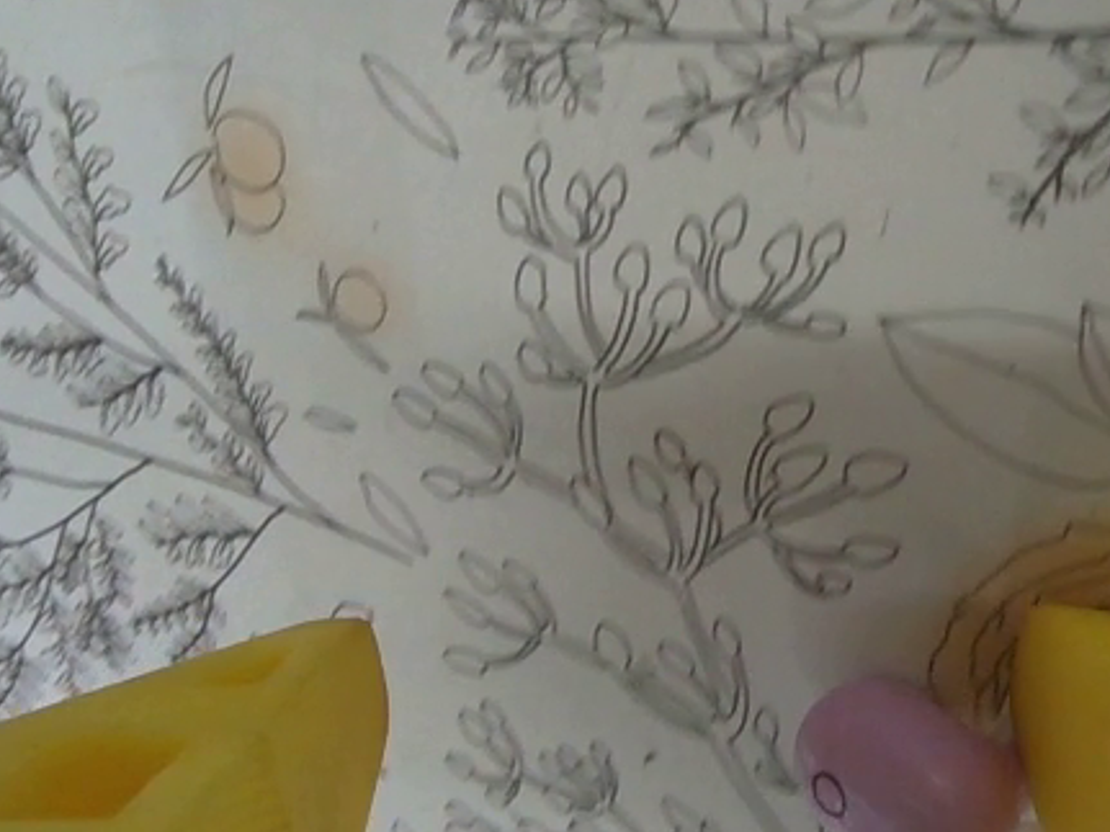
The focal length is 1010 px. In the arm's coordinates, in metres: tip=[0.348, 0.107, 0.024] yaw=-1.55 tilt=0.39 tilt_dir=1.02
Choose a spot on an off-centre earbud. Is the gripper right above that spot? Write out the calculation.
Off-centre earbud: at (907, 812)
Going straight down, the gripper lands at: (738, 593)
Offset right in the picture ~ 0.019 m
Offset up in the picture ~ -0.014 m
Picture right, in the arm's axes = (cos(yaw), sin(yaw)) = (cos(-1.55), sin(-1.55)) = (0.021, -1.000)
Picture up, in the arm's axes = (-sin(yaw), cos(yaw)) = (1.000, 0.021)
Move = offset right * picture right + offset up * picture up = 0.019 * (0.021, -1.000) + (-0.014) * (1.000, 0.021) = (-0.014, -0.019) m
Goal = tip + move = (0.348, 0.107) + (-0.014, -0.019) = (0.334, 0.088) m
Distance to move = sqrt((-0.014)**2 + (-0.019)**2) = 0.024 m
Lined up (within 0.02 m)? 0.024 >= 0.02, so no
